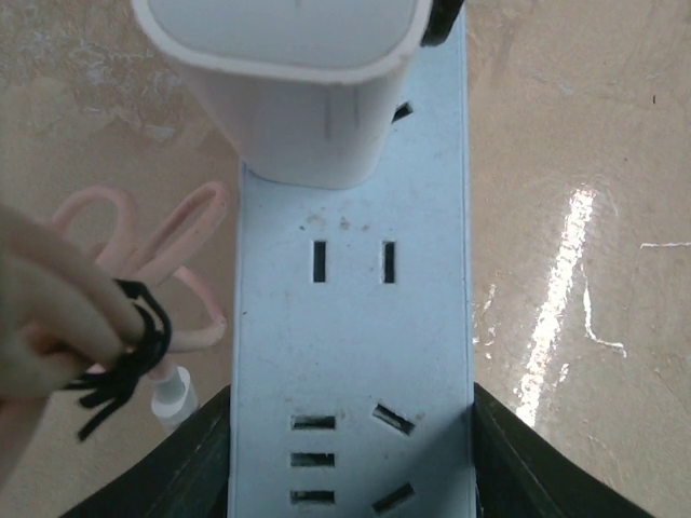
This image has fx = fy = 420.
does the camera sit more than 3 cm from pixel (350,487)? Yep
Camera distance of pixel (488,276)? From where the picture was taken, pixel (488,276) is about 17.0 cm away.
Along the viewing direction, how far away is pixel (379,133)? The depth at pixel (379,133) is 6.0 cm.
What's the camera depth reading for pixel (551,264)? From the lens, pixel (551,264) is about 17.2 cm away.
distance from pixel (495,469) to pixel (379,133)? Pixel (379,133) lies at a distance from pixel (495,469) of about 5.6 cm.
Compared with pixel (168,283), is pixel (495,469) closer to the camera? Yep
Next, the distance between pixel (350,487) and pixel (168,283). A straight line from pixel (350,487) to pixel (168,283) would be 11.6 cm long.
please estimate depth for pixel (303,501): The camera sees pixel (303,501) at a depth of 7.6 cm.
